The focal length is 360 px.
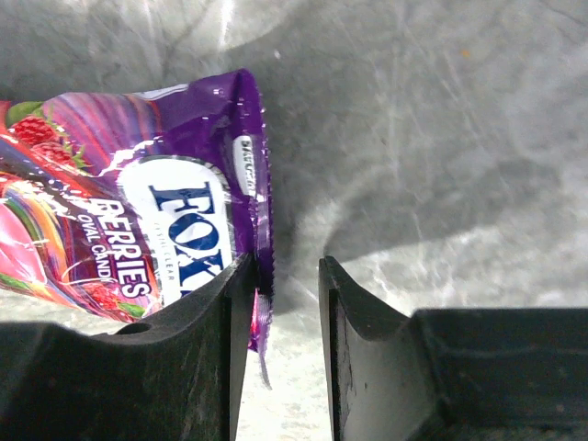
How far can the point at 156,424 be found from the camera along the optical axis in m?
0.053

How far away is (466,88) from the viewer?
0.332 ft

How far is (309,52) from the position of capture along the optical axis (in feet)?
0.341

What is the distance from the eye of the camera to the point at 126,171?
0.109 metres

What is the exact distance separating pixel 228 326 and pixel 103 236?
0.236 ft

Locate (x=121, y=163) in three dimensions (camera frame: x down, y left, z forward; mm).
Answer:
(-16, 54, 107)

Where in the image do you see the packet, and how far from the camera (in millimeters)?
(119, 230), 131 millimeters

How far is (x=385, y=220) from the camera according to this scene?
0.136m

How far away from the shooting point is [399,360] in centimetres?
3.9

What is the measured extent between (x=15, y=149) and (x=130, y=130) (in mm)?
36

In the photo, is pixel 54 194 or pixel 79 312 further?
pixel 79 312

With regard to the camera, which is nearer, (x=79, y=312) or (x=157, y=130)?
(x=157, y=130)

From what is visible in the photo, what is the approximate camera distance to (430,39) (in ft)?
0.312

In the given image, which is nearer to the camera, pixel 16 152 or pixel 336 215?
pixel 16 152

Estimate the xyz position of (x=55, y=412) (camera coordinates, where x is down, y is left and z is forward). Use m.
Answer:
(0.017, 0.022, 0.032)

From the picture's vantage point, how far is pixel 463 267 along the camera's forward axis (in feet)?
0.467

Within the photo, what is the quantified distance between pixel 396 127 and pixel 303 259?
7.1 cm

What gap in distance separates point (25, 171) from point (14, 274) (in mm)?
62
